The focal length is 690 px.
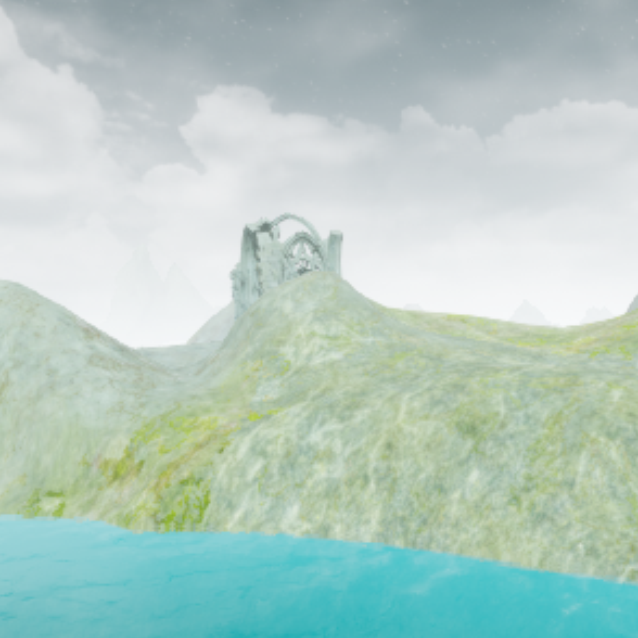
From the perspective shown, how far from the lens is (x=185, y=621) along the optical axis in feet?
52.6

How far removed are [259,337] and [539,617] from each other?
16.7 meters

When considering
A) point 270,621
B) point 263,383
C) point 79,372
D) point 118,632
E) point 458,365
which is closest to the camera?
point 270,621

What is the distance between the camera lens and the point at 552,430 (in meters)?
16.0

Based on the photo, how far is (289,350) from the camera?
25057mm

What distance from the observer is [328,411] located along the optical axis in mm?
19960

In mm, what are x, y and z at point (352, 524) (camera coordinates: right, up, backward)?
(851, -5186, -16716)

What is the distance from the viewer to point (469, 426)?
17199 mm

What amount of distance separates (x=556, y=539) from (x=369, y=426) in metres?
6.37

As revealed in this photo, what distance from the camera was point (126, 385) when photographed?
2557cm

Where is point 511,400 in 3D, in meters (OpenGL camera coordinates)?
(4.93, -2.16, -17.41)

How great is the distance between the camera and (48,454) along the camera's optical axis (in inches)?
911

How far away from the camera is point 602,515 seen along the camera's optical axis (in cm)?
1376

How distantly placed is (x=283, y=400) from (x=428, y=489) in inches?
283

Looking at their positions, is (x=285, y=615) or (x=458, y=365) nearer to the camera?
(x=285, y=615)

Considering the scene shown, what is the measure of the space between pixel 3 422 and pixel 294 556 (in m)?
13.1

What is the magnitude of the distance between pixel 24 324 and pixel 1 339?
1.07 metres

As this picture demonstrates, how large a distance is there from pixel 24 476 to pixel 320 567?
11882mm

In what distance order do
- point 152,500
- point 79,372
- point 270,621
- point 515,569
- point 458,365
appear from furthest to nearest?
1. point 79,372
2. point 458,365
3. point 152,500
4. point 270,621
5. point 515,569

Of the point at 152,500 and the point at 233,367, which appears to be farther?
the point at 233,367

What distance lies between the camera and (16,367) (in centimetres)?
2610

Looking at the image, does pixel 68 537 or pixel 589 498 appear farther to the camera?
pixel 68 537

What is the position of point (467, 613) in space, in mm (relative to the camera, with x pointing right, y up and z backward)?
(3053, -6039, -13209)
